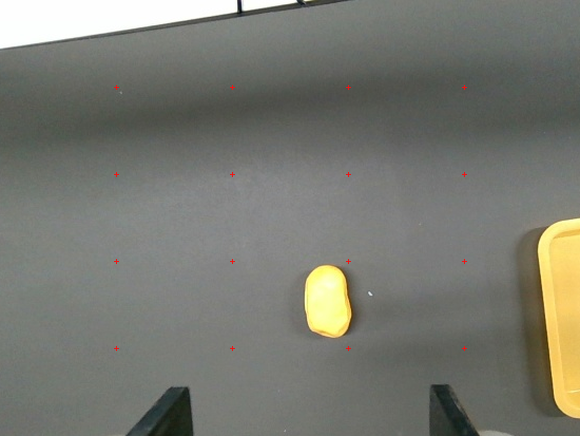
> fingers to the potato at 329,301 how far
34.3 centimetres
